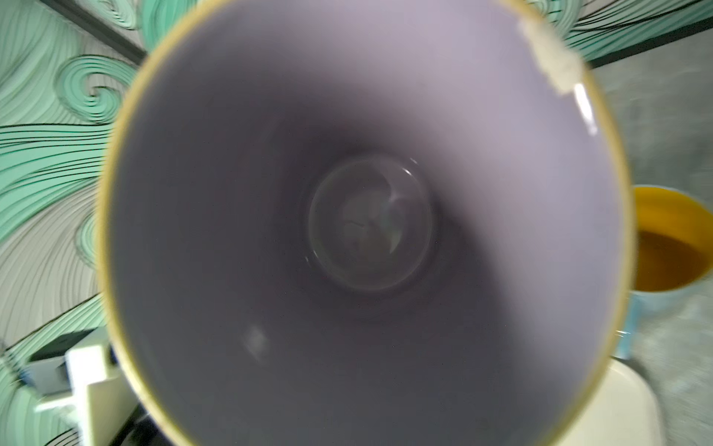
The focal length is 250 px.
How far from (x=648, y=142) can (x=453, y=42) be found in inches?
16.43

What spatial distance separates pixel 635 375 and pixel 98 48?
1.06 metres

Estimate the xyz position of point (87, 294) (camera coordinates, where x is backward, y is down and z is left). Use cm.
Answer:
(-56.9, 15.9, 63.4)

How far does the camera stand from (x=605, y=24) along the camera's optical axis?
36.4 centimetres

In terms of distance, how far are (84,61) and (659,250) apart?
1045 millimetres

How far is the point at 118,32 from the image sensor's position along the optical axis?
0.58 metres

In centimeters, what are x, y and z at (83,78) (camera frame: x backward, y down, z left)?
(-55.9, -29.4, 63.2)

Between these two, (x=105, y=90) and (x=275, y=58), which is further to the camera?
(x=105, y=90)

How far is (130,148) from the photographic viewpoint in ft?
0.17

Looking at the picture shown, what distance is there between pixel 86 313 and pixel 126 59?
56.6cm

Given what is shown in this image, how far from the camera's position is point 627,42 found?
0.37 metres

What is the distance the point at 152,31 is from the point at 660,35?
94.2cm

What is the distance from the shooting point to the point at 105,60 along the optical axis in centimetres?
58.5

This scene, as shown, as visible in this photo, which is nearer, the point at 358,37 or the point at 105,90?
the point at 358,37

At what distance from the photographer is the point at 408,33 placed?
5.2cm

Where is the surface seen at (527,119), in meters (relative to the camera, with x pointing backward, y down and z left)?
(-0.053, -0.020, -0.034)

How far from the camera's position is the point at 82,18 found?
1.797 feet

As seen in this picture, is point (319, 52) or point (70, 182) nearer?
point (319, 52)

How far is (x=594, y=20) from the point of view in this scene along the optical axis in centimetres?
36.2

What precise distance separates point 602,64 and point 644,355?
1.265 feet

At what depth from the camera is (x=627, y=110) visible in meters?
0.33
